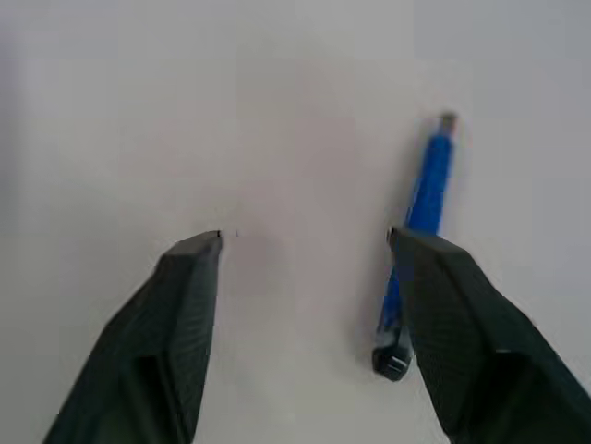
Q: which one is more distant the blue cutter at pixel <421, 213> or pixel <446, 389>
A: blue cutter at pixel <421, 213>
Q: how far away is pixel <177, 316> from the camera in this shot
In inches, please. Just the number.
A: 2.5
Q: I'd like the distance from the camera to pixel <327, 357>. In inches, please. Just the number.
A: 4.9
Q: I'd like the distance from the camera to pixel <445, 205>. In inches, please. Just the number.
A: 6.1
Q: depth from camera for pixel <109, 334>
In inches, please. Just the number.
A: 2.5
Q: How far does pixel <425, 261> lie from the point of view of this shot (inches)? Just the number.
A: 3.1
